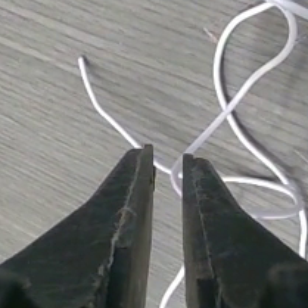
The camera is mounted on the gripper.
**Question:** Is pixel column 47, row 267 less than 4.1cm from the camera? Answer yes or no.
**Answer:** No.

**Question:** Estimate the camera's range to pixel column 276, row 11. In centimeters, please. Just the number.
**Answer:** 17.0

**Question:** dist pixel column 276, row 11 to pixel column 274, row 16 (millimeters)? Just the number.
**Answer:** 2

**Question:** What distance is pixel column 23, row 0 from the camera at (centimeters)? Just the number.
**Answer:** 21.1

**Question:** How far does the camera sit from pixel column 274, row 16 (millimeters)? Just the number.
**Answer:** 171

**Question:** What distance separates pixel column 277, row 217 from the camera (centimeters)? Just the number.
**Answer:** 20.4

